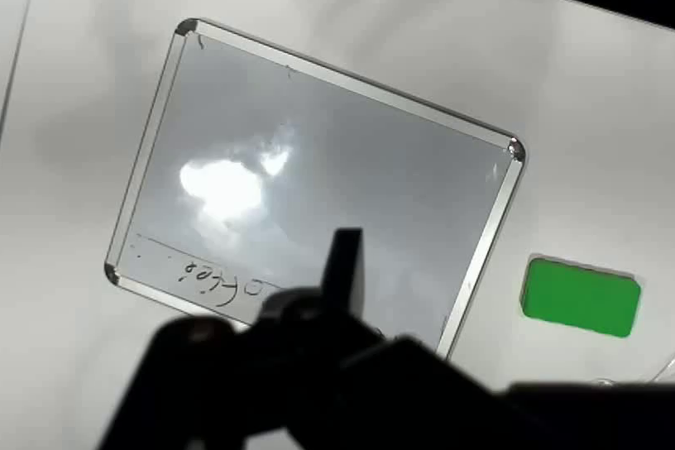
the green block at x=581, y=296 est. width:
58 millimeters
